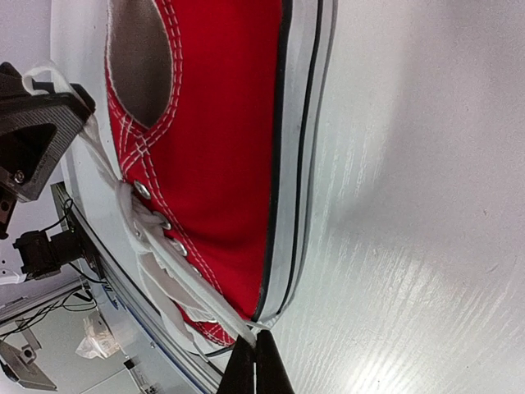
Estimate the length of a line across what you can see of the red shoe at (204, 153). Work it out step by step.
Actual size ≈ 7.8 cm
Endpoints: (115, 147), (311, 162)
Size in pixels = √((311 − 115)² + (162 − 147)²) = 197 px
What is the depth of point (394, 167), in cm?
9.3
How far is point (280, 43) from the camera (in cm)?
7.7
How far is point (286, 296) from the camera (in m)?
0.139
